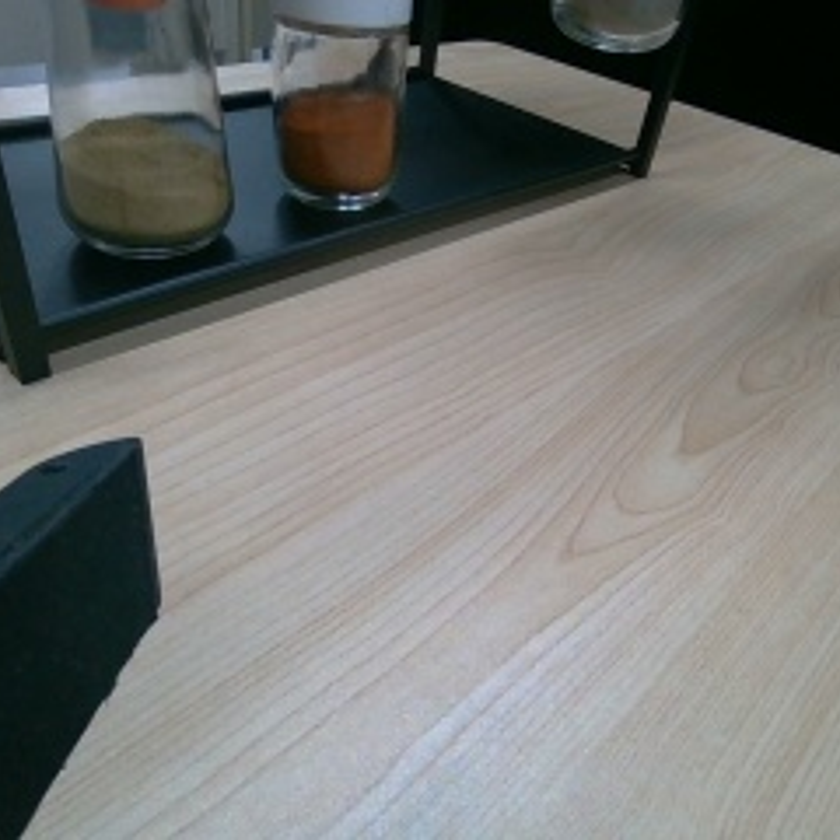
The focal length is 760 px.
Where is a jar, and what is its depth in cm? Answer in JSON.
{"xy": [134, 96], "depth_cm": 26.7}
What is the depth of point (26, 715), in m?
0.07
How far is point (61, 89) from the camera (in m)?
0.27
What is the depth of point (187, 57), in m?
0.27
